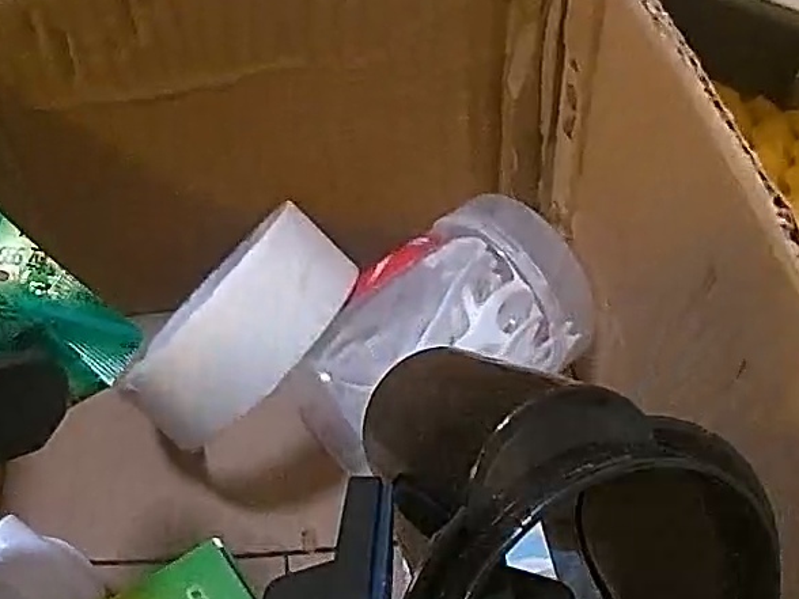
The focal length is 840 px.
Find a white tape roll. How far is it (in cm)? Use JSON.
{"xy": [241, 341], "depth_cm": 22.3}
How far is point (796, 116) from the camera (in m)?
0.861
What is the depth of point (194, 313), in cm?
22.1
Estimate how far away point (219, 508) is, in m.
0.265
